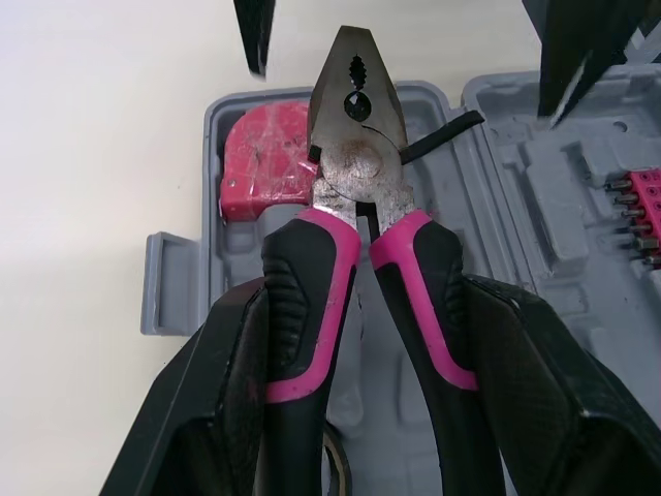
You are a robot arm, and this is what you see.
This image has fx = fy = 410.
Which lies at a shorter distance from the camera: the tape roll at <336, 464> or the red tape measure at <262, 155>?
the tape roll
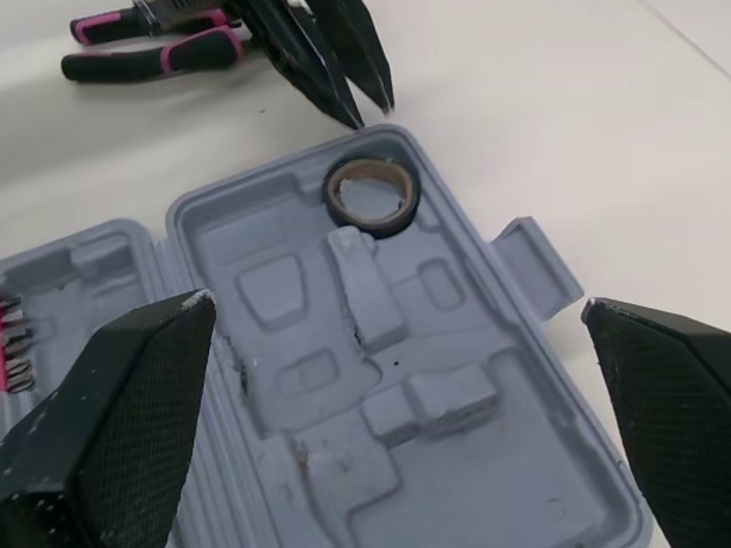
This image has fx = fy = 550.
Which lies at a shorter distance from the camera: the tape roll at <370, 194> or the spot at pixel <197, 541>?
the spot at pixel <197, 541>
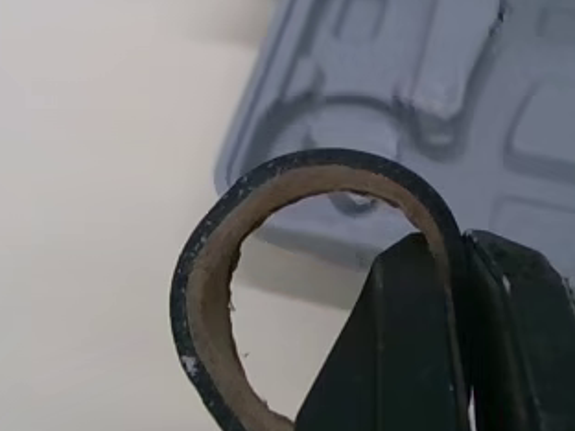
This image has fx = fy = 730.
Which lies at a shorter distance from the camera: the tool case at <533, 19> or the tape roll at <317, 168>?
the tape roll
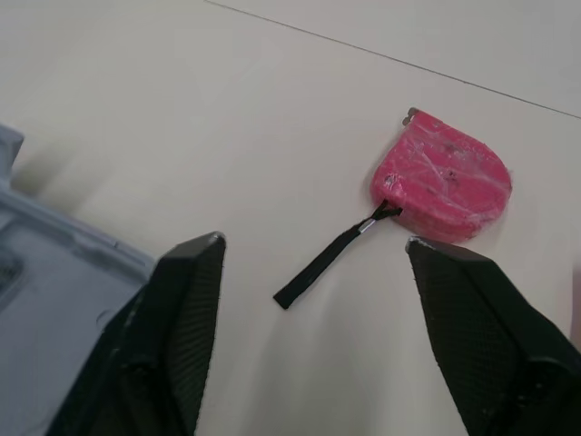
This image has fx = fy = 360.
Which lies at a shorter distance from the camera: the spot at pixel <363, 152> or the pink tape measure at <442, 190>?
the pink tape measure at <442, 190>
